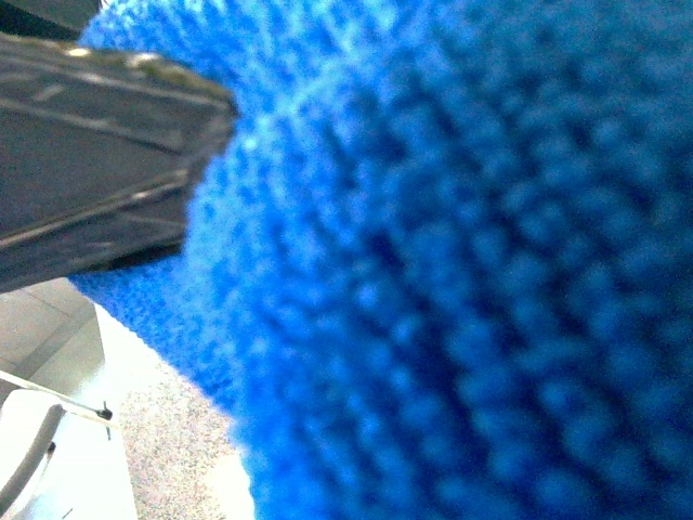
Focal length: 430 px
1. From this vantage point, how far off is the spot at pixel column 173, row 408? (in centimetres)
51.2 centimetres
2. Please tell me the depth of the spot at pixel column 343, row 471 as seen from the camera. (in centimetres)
6.1 centimetres
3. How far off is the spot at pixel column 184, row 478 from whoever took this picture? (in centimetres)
43.8 centimetres
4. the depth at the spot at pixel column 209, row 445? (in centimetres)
44.9 centimetres
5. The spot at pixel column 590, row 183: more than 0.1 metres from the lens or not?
no
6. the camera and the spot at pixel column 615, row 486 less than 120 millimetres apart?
yes
